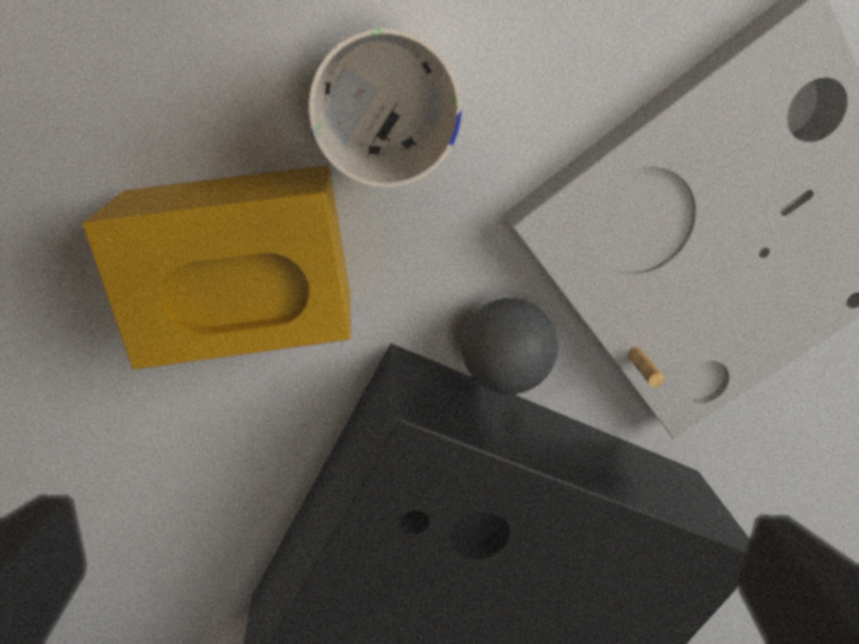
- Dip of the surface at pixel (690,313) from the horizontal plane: 0°
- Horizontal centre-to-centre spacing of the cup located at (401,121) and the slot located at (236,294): 3.4 inches
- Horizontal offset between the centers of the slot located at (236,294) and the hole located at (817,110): 9.4 inches
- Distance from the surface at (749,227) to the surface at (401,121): 6.1 inches
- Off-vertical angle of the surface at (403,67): 90°
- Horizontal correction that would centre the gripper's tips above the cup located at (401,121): 1.5 inches
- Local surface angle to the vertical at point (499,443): 0°
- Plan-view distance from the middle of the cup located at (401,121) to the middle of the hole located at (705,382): 7.9 inches
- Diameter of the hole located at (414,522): 0.5 inches
